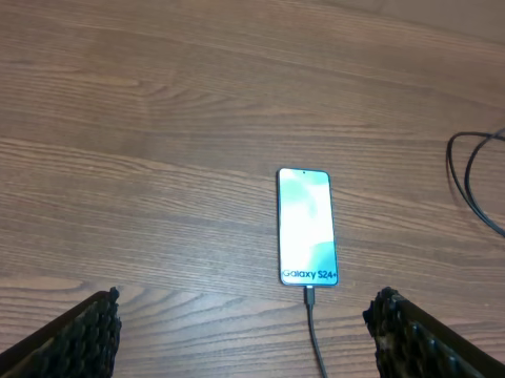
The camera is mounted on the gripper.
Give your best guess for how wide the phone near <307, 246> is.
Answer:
7.5 centimetres.
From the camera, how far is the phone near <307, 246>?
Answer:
44.4 centimetres.
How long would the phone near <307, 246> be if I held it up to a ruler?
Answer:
15.8 centimetres.
